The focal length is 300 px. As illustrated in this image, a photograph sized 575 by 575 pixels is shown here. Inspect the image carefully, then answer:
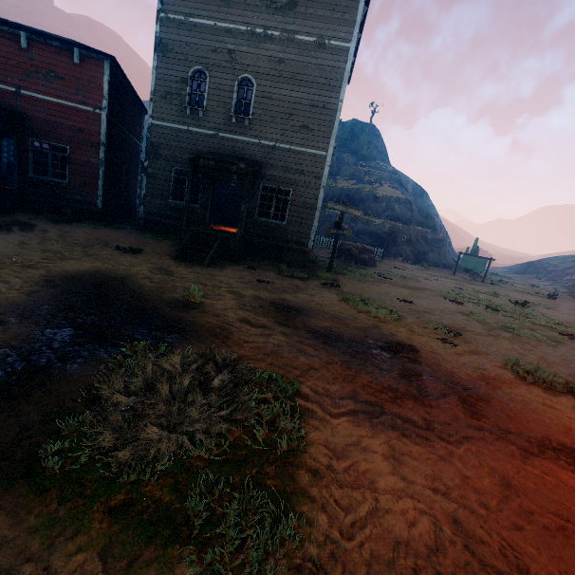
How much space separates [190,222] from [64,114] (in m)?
6.53

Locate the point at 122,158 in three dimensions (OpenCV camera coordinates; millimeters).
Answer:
(-8824, -6873, 16199)

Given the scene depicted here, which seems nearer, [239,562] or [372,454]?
[239,562]

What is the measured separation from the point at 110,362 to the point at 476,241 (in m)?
40.0

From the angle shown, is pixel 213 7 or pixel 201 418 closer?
pixel 201 418

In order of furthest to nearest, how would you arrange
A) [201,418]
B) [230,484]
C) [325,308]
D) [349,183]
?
[349,183] → [325,308] → [201,418] → [230,484]

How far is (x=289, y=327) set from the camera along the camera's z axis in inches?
246

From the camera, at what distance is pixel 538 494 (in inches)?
120

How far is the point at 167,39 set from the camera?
12.5 m

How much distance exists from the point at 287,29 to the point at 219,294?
37.5ft

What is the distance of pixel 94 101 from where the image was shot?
41.7 feet

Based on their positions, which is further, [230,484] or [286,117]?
[286,117]

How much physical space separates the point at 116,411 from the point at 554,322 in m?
17.1

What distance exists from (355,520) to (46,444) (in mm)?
2500

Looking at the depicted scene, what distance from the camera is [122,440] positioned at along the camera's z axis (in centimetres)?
252

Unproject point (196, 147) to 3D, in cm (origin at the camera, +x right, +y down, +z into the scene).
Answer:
(-395, -608, 1323)

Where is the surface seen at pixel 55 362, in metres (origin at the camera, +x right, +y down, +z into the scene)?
(-2.65, 0.86, 3.41)

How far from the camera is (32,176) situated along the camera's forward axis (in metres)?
12.8

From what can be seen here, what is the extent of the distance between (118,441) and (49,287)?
4.61m

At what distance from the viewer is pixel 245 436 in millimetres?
2901

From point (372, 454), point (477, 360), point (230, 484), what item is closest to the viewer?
point (230, 484)

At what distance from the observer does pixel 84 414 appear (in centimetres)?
269

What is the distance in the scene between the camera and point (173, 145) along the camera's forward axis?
13.3m
